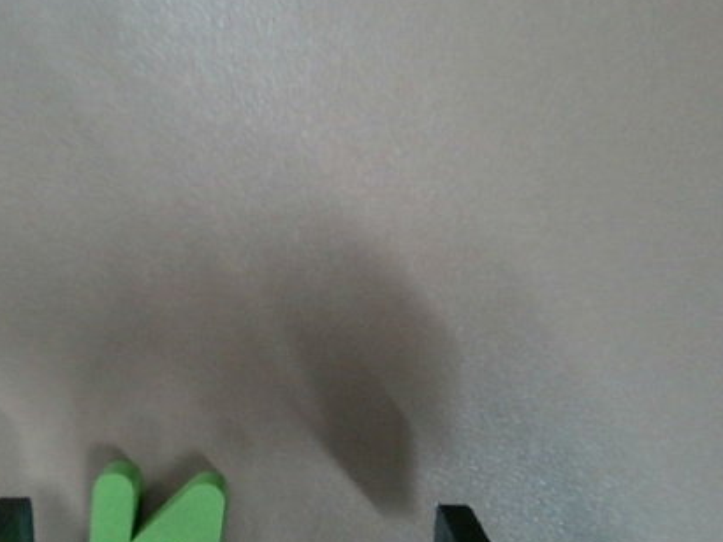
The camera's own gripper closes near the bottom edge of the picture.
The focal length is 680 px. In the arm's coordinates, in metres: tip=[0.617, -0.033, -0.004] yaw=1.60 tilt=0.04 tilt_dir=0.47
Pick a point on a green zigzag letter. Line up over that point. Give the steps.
Green zigzag letter: pixel (185, 527)
Spot straight below the gripper: (235, 532)
Offset right in the picture ≈ -0.011 m
Offset up in the picture ≈ 0.006 m
Picture right, in the arm's axes = (cos(yaw), sin(yaw)) = (cos(1.60), sin(1.60)) = (-0.029, 1.000)
Picture up, in the arm's axes = (-sin(yaw), cos(yaw)) = (-1.000, -0.029)
Move = offset right · picture right + offset up · picture up = -0.011 · (-0.029, 1.000) + 0.006 · (-1.000, -0.029) = (-0.006, -0.011) m
New position = tip + move = (0.617, -0.033) + (-0.006, -0.011) = (0.611, -0.044) m
Distance to move = √((-0.006)² + (-0.011)²) = 0.013 m
Lined up before moving (within 0.02 m)? 0.013 < 0.02, so yes
